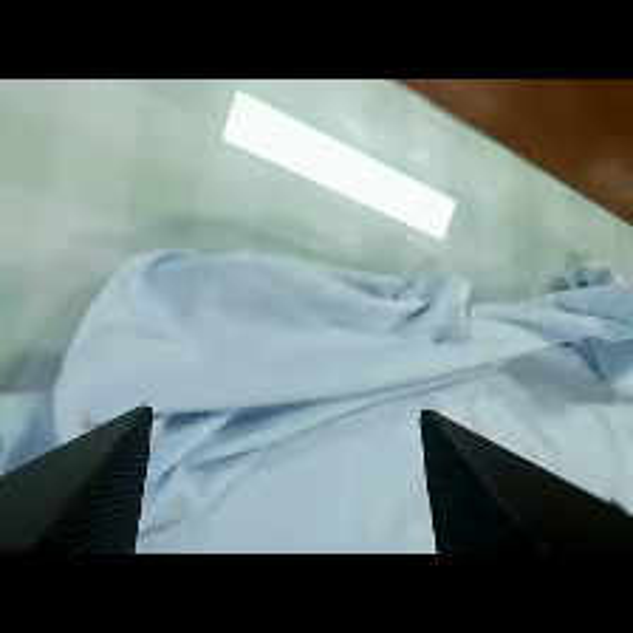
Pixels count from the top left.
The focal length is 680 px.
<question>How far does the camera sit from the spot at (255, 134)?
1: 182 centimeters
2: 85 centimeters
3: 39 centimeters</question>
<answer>3</answer>
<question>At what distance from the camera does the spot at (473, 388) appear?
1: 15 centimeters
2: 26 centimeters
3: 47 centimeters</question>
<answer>3</answer>
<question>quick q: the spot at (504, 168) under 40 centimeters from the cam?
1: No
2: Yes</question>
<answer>1</answer>
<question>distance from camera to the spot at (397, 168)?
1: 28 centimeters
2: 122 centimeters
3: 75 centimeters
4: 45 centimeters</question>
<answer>4</answer>
